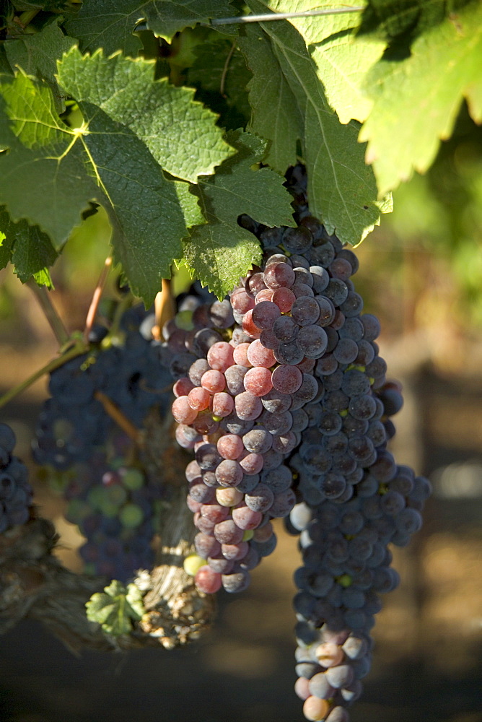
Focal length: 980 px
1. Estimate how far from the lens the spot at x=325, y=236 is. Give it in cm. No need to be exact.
58 cm.
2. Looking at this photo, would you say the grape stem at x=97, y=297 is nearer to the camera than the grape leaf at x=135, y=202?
Nope.
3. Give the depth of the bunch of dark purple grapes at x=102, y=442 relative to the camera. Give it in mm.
That's 759 mm.
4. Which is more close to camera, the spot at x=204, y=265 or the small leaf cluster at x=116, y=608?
The nearer one is the spot at x=204, y=265.
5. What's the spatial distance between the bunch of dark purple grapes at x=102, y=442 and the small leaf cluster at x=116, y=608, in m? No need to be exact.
0.14 m or so.
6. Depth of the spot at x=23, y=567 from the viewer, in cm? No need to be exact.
Its depth is about 69 cm.
